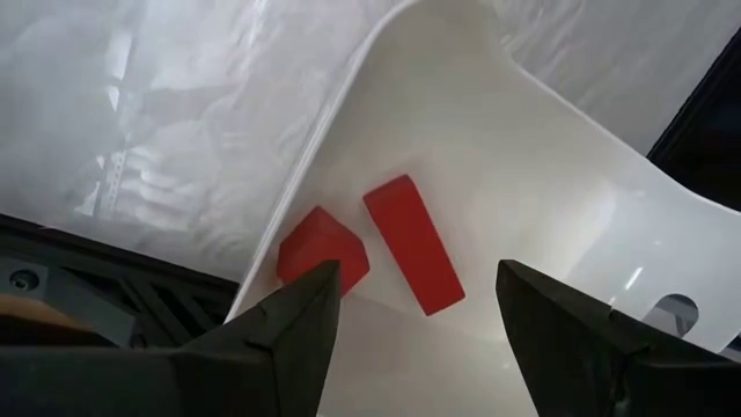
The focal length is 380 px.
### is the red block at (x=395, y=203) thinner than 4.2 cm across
Yes

